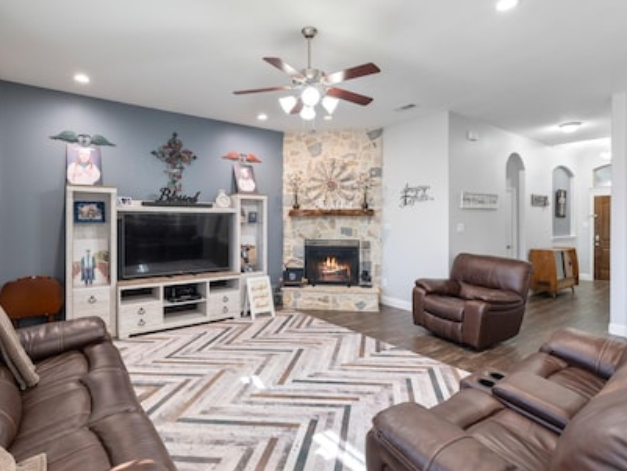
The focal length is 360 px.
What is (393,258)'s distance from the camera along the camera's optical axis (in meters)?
5.36

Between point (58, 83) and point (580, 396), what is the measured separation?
4771 millimetres

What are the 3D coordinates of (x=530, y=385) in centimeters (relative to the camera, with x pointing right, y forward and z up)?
(92, 161, -63)

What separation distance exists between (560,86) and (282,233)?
382 cm

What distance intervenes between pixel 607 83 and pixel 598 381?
3243 mm

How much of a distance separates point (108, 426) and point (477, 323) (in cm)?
307

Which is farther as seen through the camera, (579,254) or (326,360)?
(579,254)

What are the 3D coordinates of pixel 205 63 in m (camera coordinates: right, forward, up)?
(-0.96, 3.11, 1.52)

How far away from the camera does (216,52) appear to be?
2902 mm

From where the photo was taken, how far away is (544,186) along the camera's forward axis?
682cm

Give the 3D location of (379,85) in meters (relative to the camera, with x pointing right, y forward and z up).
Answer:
(0.66, 3.67, 1.54)

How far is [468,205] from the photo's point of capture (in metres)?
5.01

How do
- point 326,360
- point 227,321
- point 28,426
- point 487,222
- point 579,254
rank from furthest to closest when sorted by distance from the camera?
point 579,254 > point 487,222 > point 227,321 > point 326,360 > point 28,426

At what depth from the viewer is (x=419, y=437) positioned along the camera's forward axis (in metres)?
1.16

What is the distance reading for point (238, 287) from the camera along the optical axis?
4595 millimetres

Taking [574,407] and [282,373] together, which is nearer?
[574,407]

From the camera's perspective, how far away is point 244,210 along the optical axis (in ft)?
16.7

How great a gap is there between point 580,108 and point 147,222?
17.8ft

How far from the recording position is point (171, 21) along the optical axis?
2.44m

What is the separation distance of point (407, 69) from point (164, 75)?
2285 mm

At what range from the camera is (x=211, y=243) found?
462 centimetres

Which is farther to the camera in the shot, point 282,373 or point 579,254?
point 579,254

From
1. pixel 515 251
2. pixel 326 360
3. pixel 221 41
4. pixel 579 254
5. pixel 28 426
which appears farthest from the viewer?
pixel 579 254
